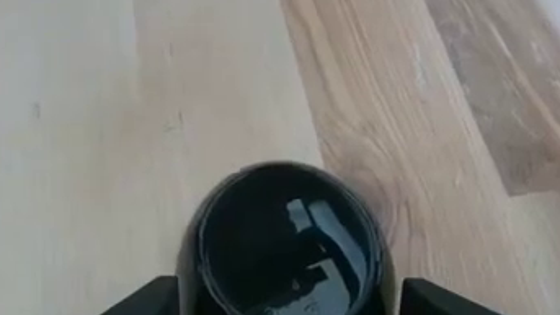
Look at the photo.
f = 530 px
What's the camera depth reading for the teardrop plate at pixel (286, 265)?
10.3 cm
Is the spot at pixel (547, 245) at a shallower depth than the spot at pixel (430, 82)?
yes
Distance of the spot at pixel (328, 183) from the lens?
11.6 cm
How far do you reckon the spot at pixel (484, 170) is from the teardrop plate at pixel (286, 265)?
6.5 cm
The spot at pixel (59, 115) from the spot at pixel (430, 82), distance?
10.2 cm
Give the depth of the spot at pixel (484, 170) relative to the camera.
14.0 cm
Find the distance between the spot at pixel (97, 4) and the camera.
16.1 cm
